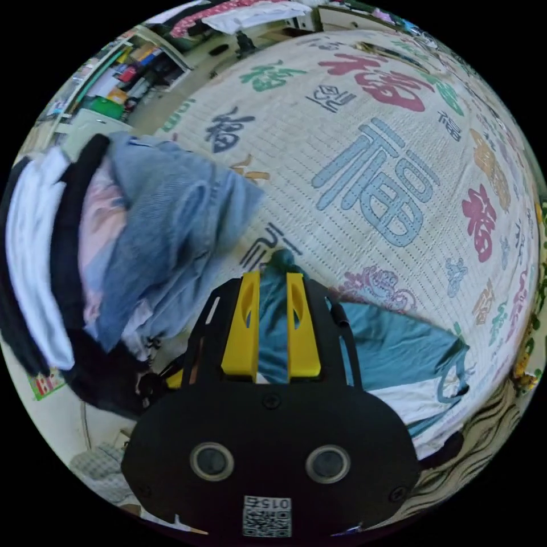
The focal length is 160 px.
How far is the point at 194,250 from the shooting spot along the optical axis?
144mm

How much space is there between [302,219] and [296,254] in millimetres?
36

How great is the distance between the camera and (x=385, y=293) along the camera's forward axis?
14.3 centimetres

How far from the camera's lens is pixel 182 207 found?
0.353ft

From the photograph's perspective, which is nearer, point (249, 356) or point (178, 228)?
point (249, 356)

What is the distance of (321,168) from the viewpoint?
0.139 m

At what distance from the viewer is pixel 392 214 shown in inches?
5.11

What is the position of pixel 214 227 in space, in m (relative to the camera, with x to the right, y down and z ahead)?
(-0.056, -0.048, 0.146)

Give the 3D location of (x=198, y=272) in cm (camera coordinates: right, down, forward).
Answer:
(-8.0, -0.5, 16.5)

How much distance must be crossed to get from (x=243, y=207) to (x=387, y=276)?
0.164m

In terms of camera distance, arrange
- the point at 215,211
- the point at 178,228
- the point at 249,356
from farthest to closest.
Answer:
the point at 215,211 → the point at 178,228 → the point at 249,356

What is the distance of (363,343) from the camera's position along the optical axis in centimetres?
14.8

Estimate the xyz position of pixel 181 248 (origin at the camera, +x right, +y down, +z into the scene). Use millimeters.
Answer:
(-83, -26, 133)

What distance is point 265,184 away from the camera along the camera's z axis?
0.501ft

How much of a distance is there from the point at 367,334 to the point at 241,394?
0.153 metres

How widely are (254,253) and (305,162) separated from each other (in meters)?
0.112

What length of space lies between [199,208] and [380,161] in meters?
0.193

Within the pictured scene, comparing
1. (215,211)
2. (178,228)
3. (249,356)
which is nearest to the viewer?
(249,356)

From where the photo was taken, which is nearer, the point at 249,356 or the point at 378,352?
the point at 249,356

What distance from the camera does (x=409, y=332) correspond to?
13.7 cm

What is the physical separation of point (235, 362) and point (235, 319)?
0.024 m

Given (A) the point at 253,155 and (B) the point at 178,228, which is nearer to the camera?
(B) the point at 178,228

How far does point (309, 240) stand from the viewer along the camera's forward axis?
15.3 cm
